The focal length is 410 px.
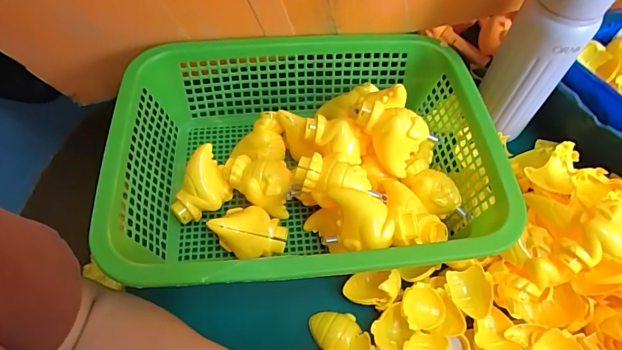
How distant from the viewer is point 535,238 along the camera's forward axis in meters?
0.358

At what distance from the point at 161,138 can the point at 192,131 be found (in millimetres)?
54

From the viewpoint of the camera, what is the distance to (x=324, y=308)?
0.380 metres

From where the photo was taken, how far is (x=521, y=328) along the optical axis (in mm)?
357

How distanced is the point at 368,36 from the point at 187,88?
207 mm

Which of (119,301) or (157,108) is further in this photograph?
(157,108)

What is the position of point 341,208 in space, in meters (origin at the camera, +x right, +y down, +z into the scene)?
(0.025, 0.028, 0.345)

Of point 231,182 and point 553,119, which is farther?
point 553,119

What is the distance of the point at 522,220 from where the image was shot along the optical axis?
32.9 cm

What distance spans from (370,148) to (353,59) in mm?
110

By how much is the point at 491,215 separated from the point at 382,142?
115 millimetres

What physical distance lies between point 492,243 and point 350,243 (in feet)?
0.363

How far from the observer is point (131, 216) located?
0.355 m

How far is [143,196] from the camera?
383mm

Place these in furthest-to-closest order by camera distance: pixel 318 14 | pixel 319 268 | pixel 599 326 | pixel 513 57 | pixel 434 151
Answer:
pixel 318 14 > pixel 434 151 > pixel 513 57 > pixel 599 326 > pixel 319 268

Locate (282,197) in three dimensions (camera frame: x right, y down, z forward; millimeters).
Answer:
(-28, 22, 403)

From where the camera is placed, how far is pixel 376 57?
1.515ft

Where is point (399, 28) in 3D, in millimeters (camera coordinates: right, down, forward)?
(98, -162, 458)

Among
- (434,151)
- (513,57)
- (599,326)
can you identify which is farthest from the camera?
(434,151)

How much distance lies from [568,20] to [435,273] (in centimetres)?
24.7

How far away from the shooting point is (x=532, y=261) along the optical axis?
349mm

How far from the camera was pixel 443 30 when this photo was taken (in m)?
0.545

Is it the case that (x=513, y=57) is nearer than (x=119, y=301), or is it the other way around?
(x=119, y=301)
